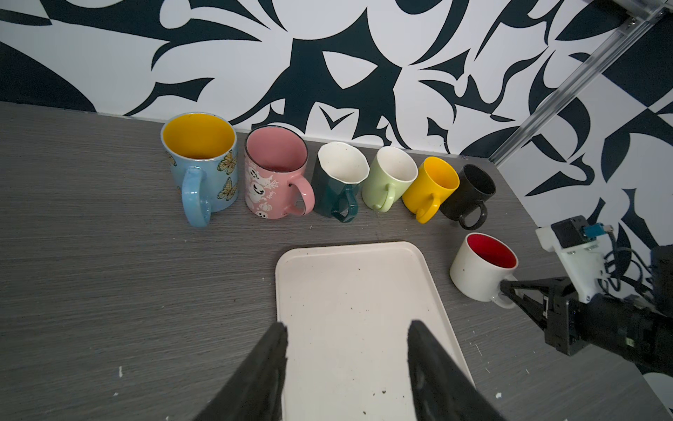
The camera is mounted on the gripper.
Prompt: Hauling the handle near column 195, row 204 over to the pale green ceramic mug, which side of the handle is the leading side, left or right?
Response: right

Prompt: Suppose a hand presses on the camera-view right side of the pale green ceramic mug and shoves it sideways; will the pale green ceramic mug go away from the gripper or toward the gripper?
Response: toward the gripper

Prompt: Is the claim 'the pale green ceramic mug is nearer the camera than the handle' false?
Response: yes

Prompt: Assuming they are the same real size, which would fill more of this camera's frame, the handle or the pale green ceramic mug?
Response: the handle

